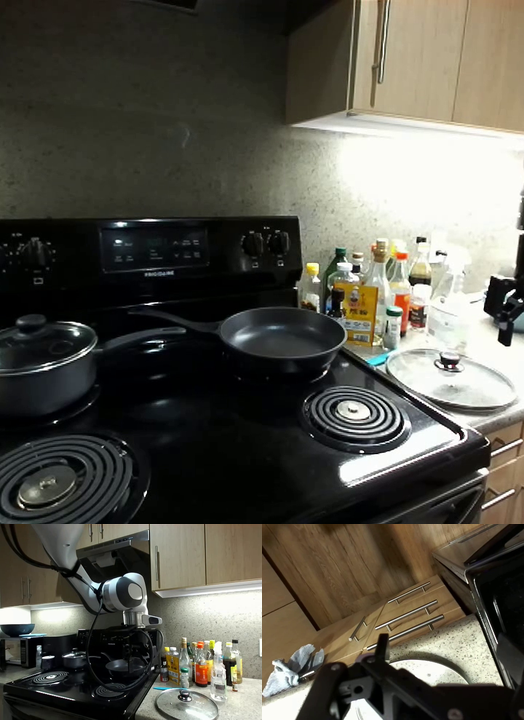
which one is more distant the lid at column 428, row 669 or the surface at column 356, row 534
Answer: the surface at column 356, row 534
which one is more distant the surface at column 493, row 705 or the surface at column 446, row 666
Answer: the surface at column 446, row 666
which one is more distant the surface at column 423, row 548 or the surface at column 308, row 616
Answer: the surface at column 308, row 616
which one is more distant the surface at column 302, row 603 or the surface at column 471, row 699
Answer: the surface at column 302, row 603
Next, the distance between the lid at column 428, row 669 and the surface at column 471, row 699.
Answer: 0.327 m
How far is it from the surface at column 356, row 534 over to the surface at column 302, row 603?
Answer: 0.542 m
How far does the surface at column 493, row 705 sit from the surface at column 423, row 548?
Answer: 1.123 m
